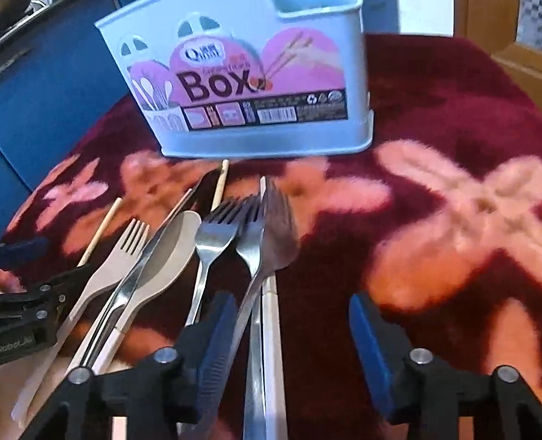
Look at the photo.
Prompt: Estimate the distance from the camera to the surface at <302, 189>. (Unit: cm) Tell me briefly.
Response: 18.9 centimetres from the camera.

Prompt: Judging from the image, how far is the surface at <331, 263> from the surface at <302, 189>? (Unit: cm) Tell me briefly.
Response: It comes to 5.9 centimetres.

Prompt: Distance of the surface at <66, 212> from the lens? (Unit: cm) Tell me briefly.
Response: That's 24.3 centimetres.

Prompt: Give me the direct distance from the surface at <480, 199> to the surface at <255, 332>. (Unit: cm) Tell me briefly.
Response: About 14.9 centimetres, straight-line.

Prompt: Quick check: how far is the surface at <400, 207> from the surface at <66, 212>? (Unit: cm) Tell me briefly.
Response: Around 27.9 centimetres, point to point.

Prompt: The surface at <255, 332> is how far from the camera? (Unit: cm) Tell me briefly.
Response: The camera is 13.1 centimetres from the surface at <255, 332>.

